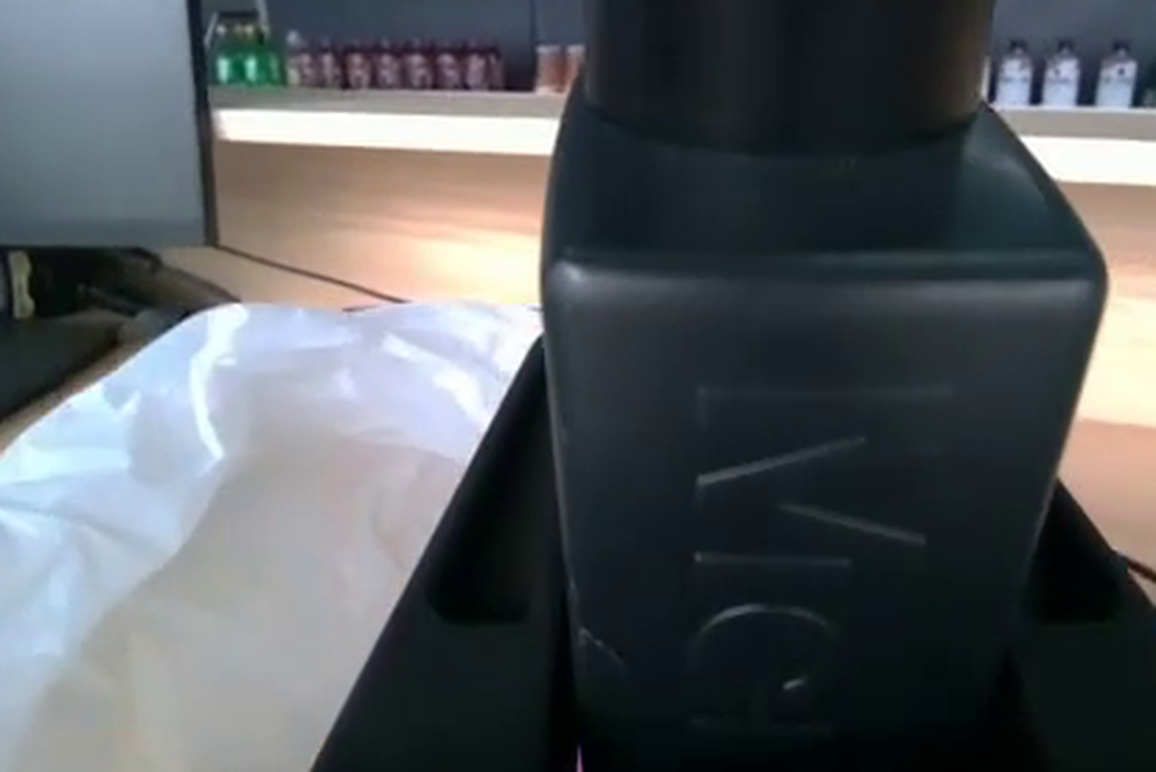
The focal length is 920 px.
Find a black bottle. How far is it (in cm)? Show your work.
Position in the image: (826, 265)
Opposite edges: (548, 353), (1087, 353)
Size in the image = 1087 − 548 = 539 px
Actual size ≈ 3.4 cm
Depth = focal length × actual size / size in the image = 920 × 3.4 / 539 = 5.8 cm
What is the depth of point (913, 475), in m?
0.062
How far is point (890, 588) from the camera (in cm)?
6.8
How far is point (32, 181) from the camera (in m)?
0.545
